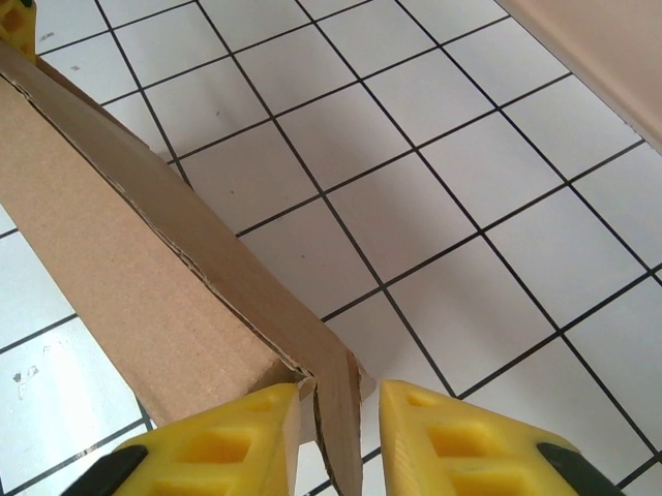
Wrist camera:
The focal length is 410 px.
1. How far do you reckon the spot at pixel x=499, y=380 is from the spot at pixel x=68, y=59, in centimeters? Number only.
51.8
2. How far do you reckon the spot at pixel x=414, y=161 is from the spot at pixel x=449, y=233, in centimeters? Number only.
7.7
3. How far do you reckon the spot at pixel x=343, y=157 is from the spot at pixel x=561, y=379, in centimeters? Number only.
25.5
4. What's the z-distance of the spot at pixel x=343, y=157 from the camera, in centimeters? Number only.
38.1
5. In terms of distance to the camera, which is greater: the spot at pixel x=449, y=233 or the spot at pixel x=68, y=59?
spot at pixel x=68, y=59
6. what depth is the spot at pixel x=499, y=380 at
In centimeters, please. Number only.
30.2
